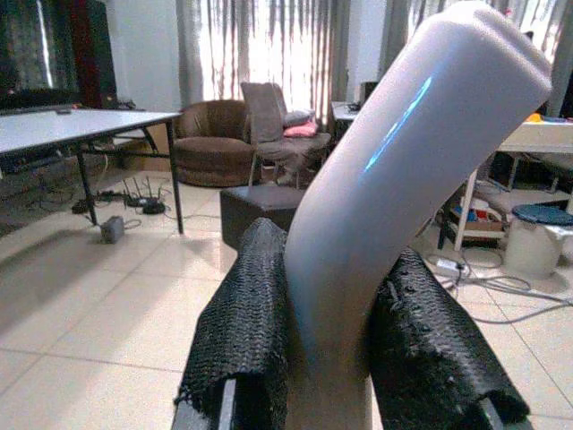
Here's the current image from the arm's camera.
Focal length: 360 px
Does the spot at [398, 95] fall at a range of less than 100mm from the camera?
yes
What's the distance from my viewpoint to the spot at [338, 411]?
76mm
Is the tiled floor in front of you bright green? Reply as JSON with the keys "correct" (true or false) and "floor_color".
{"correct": false, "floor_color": "off-white"}
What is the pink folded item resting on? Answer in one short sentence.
It is resting on the seat of a chair.
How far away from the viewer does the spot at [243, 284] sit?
70mm
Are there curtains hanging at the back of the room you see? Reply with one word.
Yes
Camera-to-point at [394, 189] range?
63mm
